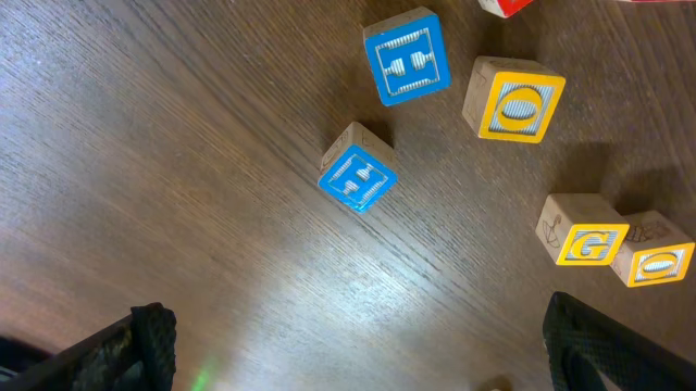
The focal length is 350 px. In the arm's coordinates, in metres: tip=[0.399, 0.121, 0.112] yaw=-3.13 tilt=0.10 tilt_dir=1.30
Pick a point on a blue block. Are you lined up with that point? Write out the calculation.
Blue block: pixel (359, 178)
Spot straight below the gripper: (353, 167)
Error right in the picture: about 0.003 m
Error up in the picture: about -0.006 m
Picture right, in the arm's axes = (cos(yaw), sin(yaw)) = (cos(-3.13), sin(-3.13)) = (-1.000, -0.012)
Picture up, in the arm's axes = (-sin(yaw), cos(yaw)) = (0.012, -1.000)
Move = error right * picture right + error up * picture up = 0.003 * (-1.000, -0.012) + (-0.006) * (0.012, -1.000) = (-0.003, 0.006) m
Goal = tip + move = (0.399, 0.121) + (-0.003, 0.006) = (0.396, 0.127) m
Length of the move = sqrt((-0.003)^2 + 0.006^2) = 0.007 m
Lined up (within 0.02 m)? 0.007 < 0.02, so yes
